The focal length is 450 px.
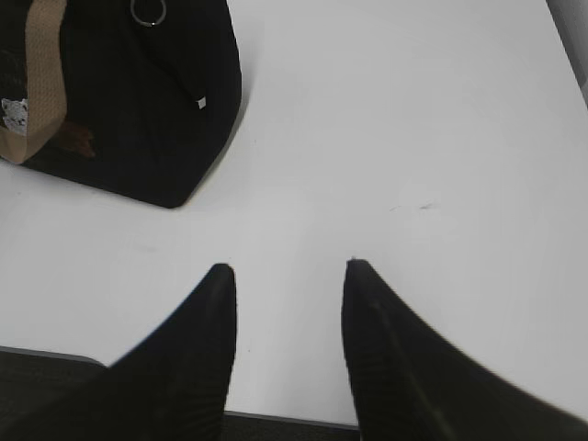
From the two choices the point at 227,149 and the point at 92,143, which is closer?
the point at 92,143

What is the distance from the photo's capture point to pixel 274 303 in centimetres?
34.5

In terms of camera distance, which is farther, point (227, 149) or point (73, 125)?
point (227, 149)

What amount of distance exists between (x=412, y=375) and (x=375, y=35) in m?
0.507

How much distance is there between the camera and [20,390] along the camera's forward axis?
1.005 feet

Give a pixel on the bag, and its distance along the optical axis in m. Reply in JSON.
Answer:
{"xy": [139, 100], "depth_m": 0.315}

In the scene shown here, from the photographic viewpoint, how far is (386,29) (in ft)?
1.729

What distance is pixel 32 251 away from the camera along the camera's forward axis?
0.372 m

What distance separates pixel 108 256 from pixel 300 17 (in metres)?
0.352

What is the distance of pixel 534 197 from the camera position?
0.397 metres

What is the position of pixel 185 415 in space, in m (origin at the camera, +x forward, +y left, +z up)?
(0.062, 0.015, -0.029)

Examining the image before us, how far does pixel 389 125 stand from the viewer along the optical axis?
0.445 meters

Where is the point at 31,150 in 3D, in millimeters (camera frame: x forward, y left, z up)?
(358, 208, 42)

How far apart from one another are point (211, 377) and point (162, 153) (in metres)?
0.291

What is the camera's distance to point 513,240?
1.228 feet

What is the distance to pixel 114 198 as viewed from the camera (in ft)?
1.312

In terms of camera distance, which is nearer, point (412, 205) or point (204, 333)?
point (204, 333)

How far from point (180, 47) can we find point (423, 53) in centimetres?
29.1
